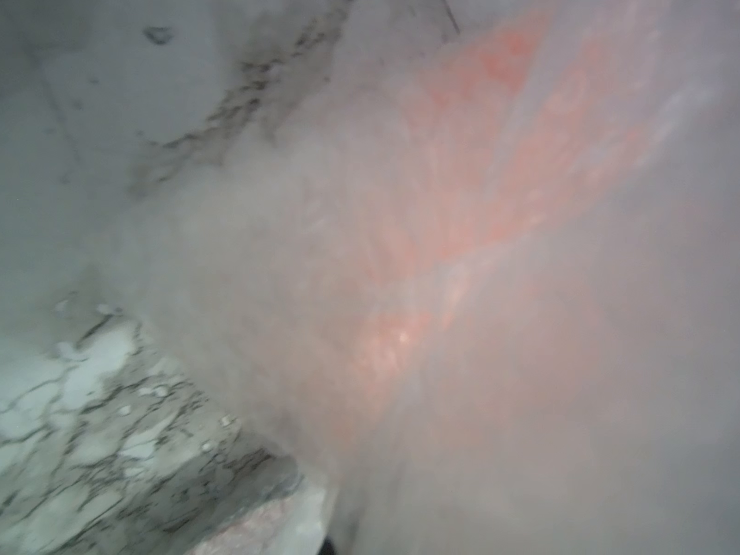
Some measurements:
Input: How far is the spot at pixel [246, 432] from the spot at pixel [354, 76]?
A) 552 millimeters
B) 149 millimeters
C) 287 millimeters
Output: B
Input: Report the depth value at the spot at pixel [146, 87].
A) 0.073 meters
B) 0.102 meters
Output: B
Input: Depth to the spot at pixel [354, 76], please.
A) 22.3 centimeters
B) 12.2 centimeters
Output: B
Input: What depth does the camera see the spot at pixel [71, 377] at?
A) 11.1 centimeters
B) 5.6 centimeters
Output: A
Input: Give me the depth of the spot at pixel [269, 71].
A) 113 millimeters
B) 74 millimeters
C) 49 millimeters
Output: A
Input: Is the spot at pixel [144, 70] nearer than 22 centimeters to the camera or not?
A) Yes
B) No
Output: A
